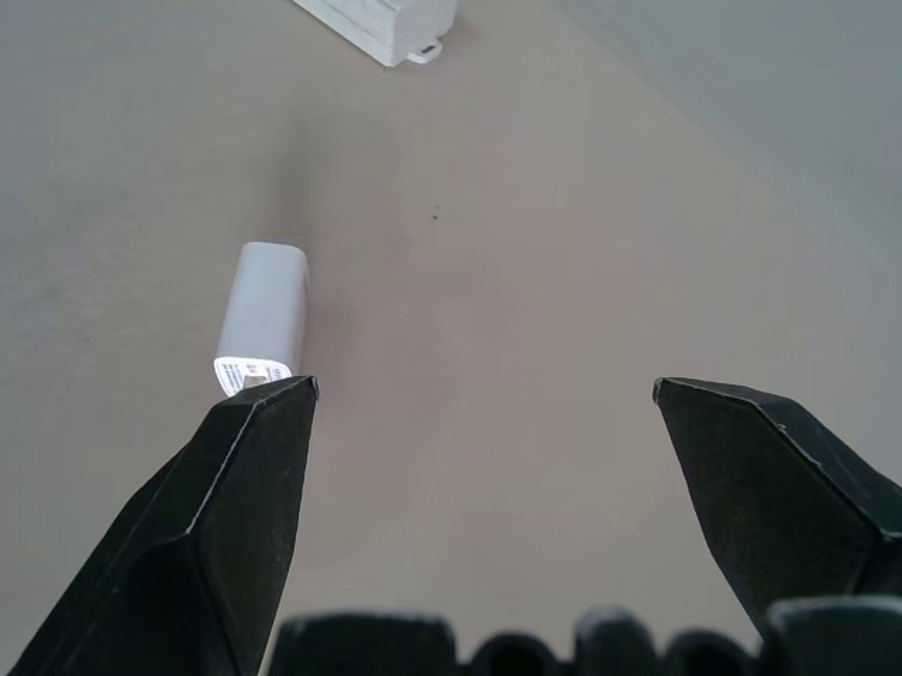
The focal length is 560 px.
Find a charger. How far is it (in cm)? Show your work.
Pixel: (262, 317)
Opposite edges: (226, 314), (303, 327)
Size in pixels = sqrt((303 - 226)**2 + (327 - 314)**2) = 78 px
Physical size ~ 2.6 cm
Depth = focal length * physical size / size in pixels = 560 * 2.6 / 78 = 18.7 cm
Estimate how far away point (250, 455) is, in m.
0.071
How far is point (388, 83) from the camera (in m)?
0.293
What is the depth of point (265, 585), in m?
0.074
